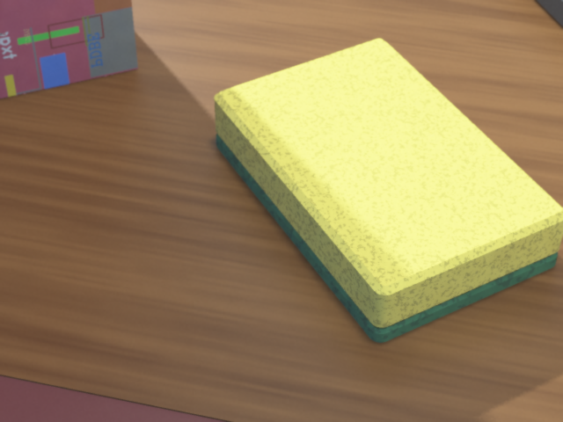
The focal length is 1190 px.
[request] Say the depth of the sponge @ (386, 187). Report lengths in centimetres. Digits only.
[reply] 38
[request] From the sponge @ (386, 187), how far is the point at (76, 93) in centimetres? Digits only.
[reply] 14
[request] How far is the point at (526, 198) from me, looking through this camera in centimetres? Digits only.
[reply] 37
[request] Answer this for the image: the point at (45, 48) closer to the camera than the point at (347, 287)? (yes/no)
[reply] No
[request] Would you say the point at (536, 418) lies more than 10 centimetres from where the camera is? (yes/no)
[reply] Yes
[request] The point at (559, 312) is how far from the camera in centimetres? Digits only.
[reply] 37
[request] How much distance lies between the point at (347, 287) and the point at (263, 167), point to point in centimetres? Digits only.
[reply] 5
